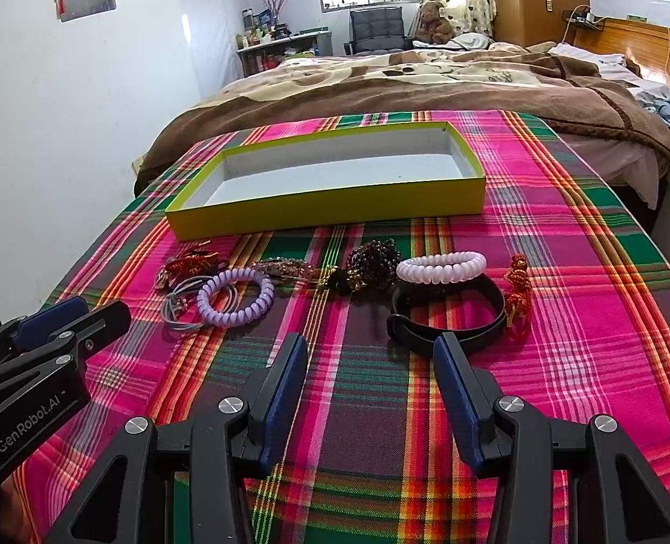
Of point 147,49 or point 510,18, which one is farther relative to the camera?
point 510,18

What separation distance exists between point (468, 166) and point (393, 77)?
2.746 feet

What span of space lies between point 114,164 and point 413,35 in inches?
96.92

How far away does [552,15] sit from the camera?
1.33 m

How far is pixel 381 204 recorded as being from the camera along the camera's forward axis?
0.818ft

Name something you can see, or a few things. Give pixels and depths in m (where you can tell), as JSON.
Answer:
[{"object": "purple coil band", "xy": [236, 297]}, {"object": "red-gold cord", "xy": [518, 295]}, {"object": "black wristband", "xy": [447, 312], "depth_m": 0.182}, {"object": "shallow yellow box", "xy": [328, 212], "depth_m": 0.259}, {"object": "pale pink coil band", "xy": [441, 266]}]

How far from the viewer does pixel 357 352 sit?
174 mm

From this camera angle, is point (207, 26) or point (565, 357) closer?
point (565, 357)

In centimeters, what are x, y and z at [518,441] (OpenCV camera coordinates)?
(4.1, 4.0, 6.0)

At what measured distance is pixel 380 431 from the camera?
137 mm

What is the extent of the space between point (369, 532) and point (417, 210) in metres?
0.22

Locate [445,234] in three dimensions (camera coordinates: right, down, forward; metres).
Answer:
(0.082, -0.028, 0.235)

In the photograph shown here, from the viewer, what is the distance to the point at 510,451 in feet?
0.20

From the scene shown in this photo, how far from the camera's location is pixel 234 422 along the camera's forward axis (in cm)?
7.4

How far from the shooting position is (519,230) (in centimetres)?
22.4

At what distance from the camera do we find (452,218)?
0.25 metres

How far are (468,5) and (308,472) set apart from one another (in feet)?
10.39
